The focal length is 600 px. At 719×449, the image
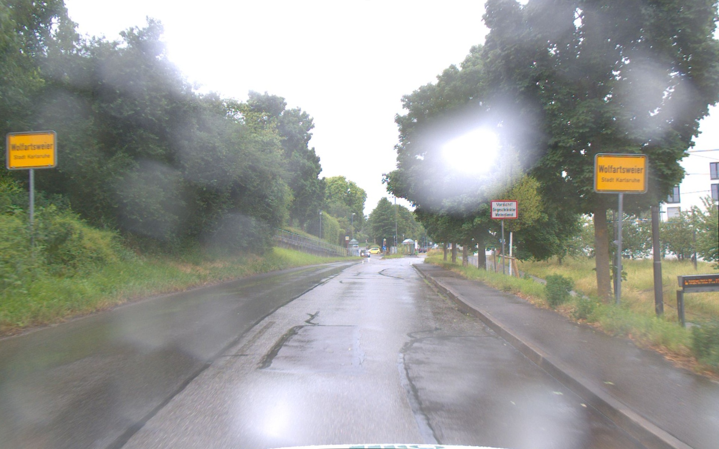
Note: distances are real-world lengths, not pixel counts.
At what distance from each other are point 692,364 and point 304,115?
59115mm

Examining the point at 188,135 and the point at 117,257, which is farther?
the point at 188,135

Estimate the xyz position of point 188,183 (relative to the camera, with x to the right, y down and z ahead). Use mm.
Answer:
(-5408, -1074, 18435)

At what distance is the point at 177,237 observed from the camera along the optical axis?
1966 centimetres

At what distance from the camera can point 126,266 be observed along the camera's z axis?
14.0 meters

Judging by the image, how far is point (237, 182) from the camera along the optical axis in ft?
77.3

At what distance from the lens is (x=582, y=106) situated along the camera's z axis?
12.0 meters

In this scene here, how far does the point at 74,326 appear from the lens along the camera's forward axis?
9640 millimetres

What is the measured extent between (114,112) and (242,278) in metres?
7.65

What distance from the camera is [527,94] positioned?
12.6 metres

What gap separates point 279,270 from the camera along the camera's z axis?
29956 mm

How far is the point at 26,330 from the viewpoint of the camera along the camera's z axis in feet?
28.6

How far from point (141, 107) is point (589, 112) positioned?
11418 millimetres

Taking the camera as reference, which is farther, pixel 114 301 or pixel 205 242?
pixel 205 242

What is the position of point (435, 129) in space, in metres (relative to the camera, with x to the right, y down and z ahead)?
(3.64, -4.54, 31.37)

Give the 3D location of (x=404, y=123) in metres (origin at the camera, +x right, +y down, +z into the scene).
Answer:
(2.09, -4.95, 32.26)

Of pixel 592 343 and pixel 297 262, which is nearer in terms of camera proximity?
pixel 592 343

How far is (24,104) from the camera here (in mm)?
15689

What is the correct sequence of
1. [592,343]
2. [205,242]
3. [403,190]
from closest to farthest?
[592,343], [205,242], [403,190]

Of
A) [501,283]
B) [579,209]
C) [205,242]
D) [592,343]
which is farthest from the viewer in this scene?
[205,242]

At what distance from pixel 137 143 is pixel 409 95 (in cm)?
1989

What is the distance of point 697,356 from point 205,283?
46.7 feet

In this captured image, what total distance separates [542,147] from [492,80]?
7.15 feet
